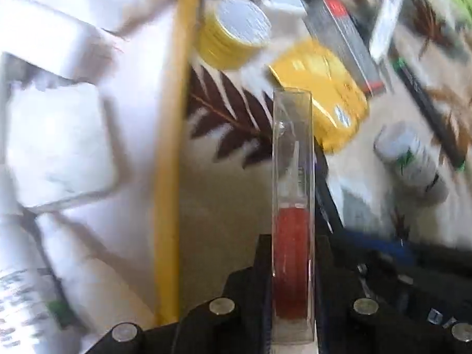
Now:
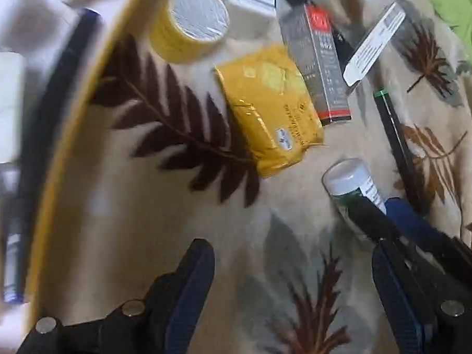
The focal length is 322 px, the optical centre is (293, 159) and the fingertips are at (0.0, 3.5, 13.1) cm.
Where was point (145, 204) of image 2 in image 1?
[238, 201]
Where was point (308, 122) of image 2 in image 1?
[356, 99]
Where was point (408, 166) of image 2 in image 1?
[438, 123]
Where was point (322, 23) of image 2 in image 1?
[340, 10]
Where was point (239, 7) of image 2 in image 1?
[271, 9]
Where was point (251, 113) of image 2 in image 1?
[309, 100]
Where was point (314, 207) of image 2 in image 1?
[373, 174]
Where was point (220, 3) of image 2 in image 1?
[256, 8]
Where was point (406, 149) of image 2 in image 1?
[433, 108]
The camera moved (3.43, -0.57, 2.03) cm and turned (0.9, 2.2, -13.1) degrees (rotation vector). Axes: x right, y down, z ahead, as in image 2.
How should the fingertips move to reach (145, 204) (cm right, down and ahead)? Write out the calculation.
Same point in image 1: (238, 201)
Lens distortion: too large to triangulate
Depth ≈ 15.2 cm
Right of the camera ≈ -7.6 cm
Down from the camera ≈ 2.3 cm
Offset = (right, down, depth) − fingertips = (-7.6, 2.3, 15.2) − (0.0, 3.5, 13.1) = (-7.6, -1.2, 2.1) cm
Between the fingers? no
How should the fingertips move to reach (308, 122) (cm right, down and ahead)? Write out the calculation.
Same point in image 1: (356, 99)
Lens distortion: small
Without the rotation = (356, 99) rotated by (-0.9, -2.2, 13.1) degrees = (354, 119)
Shift in x = 354 − 308 = 46 px
Pixels from centre = 354 − 293 = 61 px
Depth = (focal length × move right − pixels from centre × move ahead) ÷ shift = (322 × 3.43 − 61 × 2.03) ÷ 46 = (1104.46 − 123.83) ÷ 46 = 980.63 ÷ 46 = 21.3 cm
Right of the camera = (x − centre x) × depth ÷ focal length = (308 − 293) × 21.3 ÷ 322 = 1.0 cm
Down from the camera = (y − centre y) × depth ÷ focal length = (122 − 159) × 21.3 ÷ 322 = -2.4 cm
Offset = (right, down, depth) − fingertips = (1.0, -2.4, 21.3) − (0.0, 3.5, 13.1) = (1.0, -5.9, 8.2) cm
Between the fingers? no
